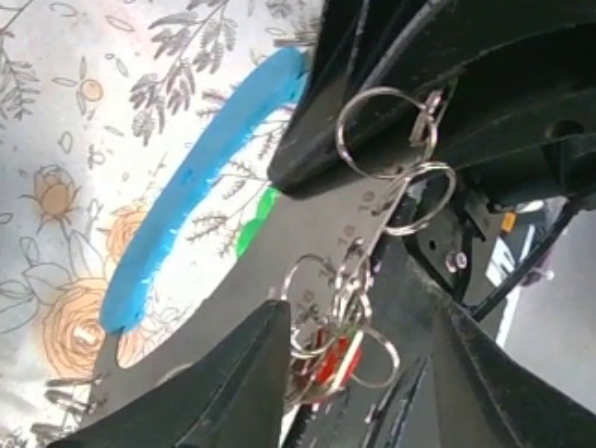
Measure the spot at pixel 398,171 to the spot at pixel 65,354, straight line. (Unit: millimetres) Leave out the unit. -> 165
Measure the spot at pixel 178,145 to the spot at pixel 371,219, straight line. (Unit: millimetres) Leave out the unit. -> 176
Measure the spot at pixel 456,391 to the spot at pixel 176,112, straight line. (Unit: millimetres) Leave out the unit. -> 243
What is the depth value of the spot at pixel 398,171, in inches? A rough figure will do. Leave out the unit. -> 7
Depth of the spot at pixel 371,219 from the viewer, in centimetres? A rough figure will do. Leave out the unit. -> 17
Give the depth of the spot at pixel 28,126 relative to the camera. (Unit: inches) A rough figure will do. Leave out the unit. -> 11
